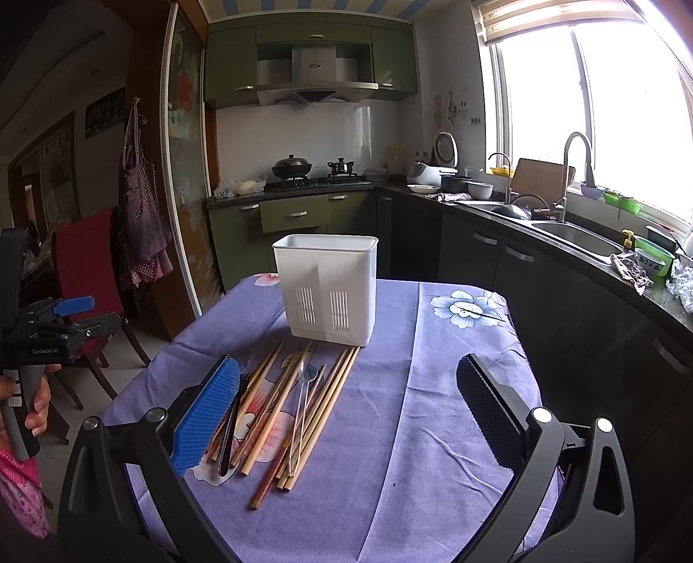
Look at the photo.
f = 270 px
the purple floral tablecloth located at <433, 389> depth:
0.3 m.
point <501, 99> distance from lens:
1.2 m.
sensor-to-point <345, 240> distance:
0.4 m.
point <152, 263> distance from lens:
1.2 m.
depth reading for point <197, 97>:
1.4 m.
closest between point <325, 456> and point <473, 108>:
Point <325, 456>.
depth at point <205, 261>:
1.7 m.
